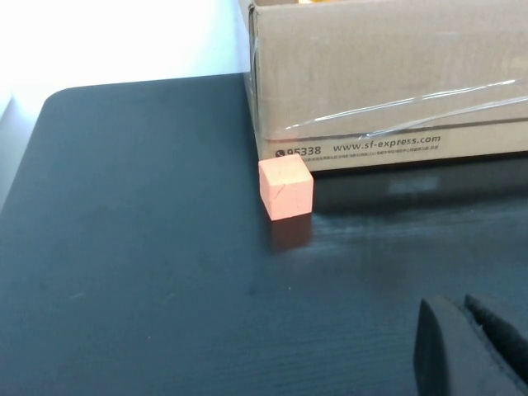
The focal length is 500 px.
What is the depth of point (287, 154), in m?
0.425
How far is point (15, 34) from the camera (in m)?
0.607
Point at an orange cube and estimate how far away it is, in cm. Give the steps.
Pixel: (285, 187)
Opposite edges: (280, 157), (292, 216)
Size in the image = √((292 − 280)² + (216 − 157)²) = 60 px
True size ≈ 4.9 cm
Distance = focal length × true size ÷ size in the image = 500 × 4.9 ÷ 60 = 40.8 cm
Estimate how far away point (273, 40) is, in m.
0.352
